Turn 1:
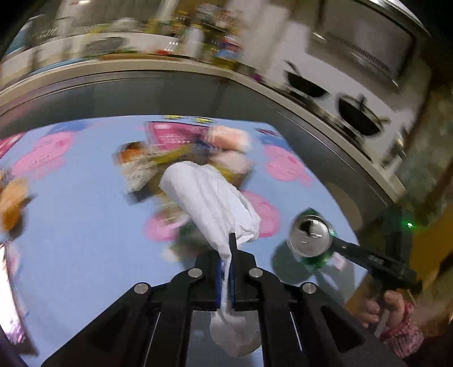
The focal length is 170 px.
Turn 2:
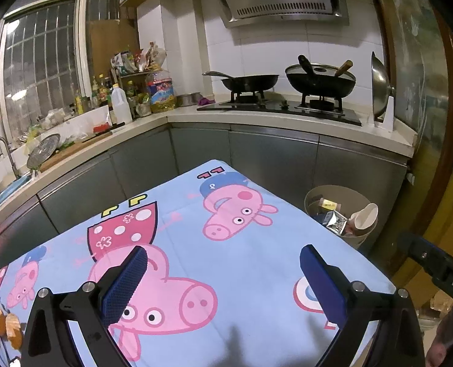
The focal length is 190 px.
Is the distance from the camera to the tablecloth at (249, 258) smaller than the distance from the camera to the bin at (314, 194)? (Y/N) Y
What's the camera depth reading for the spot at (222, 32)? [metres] 1.013 m
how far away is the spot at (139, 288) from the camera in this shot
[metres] 0.255 m
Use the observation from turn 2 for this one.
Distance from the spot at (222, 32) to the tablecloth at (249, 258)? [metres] 1.402 m
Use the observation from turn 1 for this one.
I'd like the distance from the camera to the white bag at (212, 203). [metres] 0.112 m
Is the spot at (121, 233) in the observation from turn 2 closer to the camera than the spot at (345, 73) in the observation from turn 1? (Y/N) Y
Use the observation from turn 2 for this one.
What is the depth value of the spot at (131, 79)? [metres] 1.046 m
